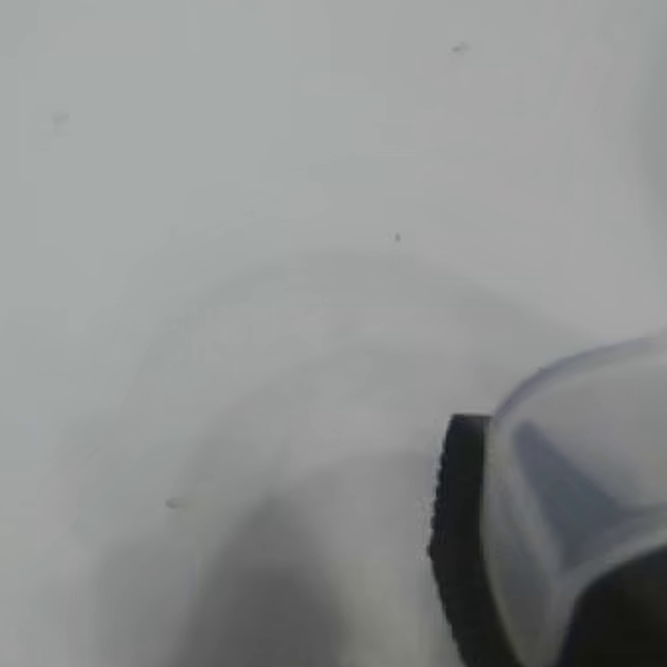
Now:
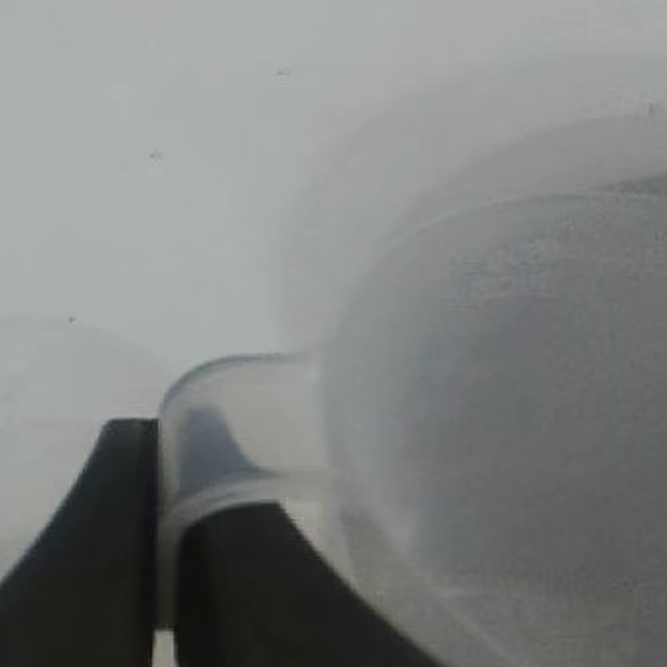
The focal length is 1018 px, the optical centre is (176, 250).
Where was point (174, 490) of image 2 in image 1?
on the gripper
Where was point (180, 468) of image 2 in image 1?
on the gripper
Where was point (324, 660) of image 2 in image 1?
on the gripper
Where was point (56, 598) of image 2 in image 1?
on the gripper
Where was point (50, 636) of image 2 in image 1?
on the gripper
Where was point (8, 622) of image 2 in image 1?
on the gripper
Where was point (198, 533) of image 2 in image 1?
on the gripper
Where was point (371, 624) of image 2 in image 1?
on the gripper
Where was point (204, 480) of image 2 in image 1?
on the gripper
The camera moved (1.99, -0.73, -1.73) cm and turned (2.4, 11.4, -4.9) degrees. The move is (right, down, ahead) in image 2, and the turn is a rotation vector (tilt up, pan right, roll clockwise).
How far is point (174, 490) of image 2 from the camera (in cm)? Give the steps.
Match in image 1: it moves with the camera, so can't triangulate
Depth ≈ 10.5 cm
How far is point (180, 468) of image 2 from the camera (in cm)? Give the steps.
Match in image 1: it moves with the camera, so can't triangulate
Depth ≈ 10.6 cm
